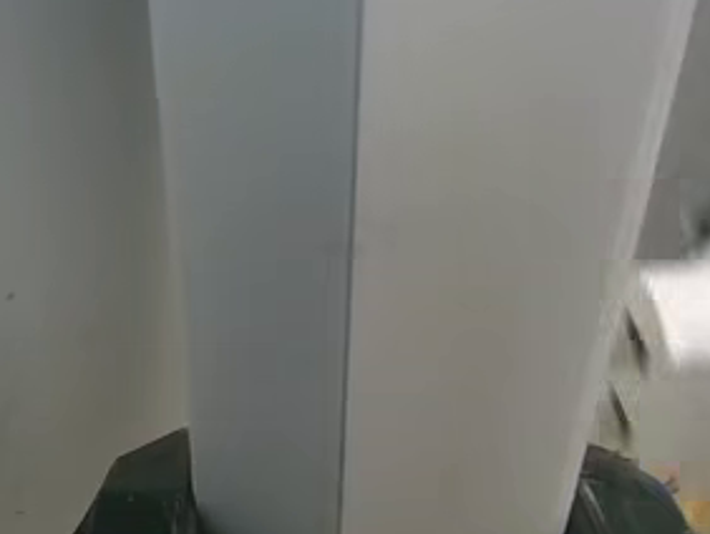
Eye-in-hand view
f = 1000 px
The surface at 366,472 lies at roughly 6.5 centimetres from the camera.
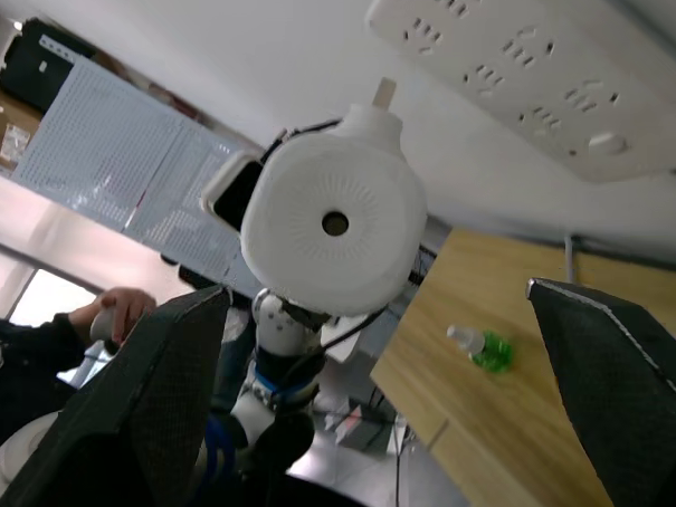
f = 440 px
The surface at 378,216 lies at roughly 12.4 centimetres from the camera.
